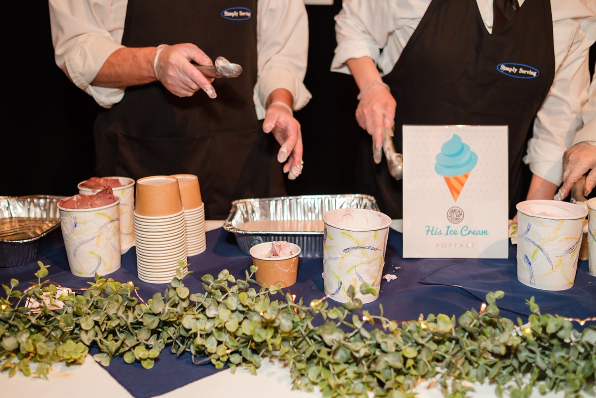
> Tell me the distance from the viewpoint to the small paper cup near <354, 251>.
Approximately 4.0 feet.
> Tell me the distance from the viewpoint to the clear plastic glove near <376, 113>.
Approximately 5.5 feet.
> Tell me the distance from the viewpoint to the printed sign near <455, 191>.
Approximately 4.6 feet.
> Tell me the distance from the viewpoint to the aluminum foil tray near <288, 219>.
Approximately 5.3 feet.
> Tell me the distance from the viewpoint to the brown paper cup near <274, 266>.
Approximately 4.2 feet.
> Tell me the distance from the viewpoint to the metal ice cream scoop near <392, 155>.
Approximately 4.8 feet.
